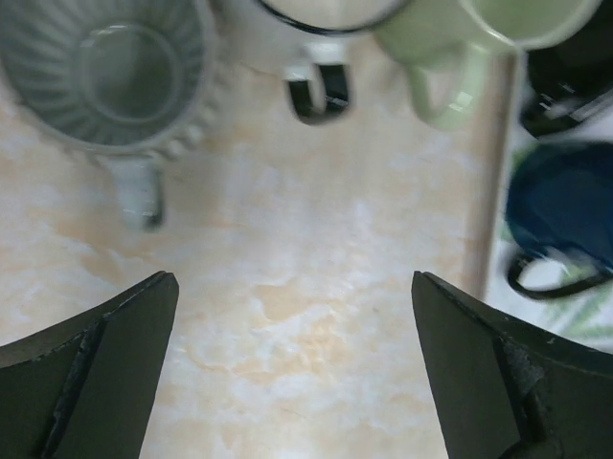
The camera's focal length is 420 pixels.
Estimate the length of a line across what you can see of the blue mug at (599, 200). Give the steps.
Real size ≈ 8.6 cm
Edges: (599, 142), (599, 284)
Size in the image = 284 - 142 = 142 px
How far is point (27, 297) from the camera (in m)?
0.24
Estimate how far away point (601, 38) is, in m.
0.23
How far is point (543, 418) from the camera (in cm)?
7.1
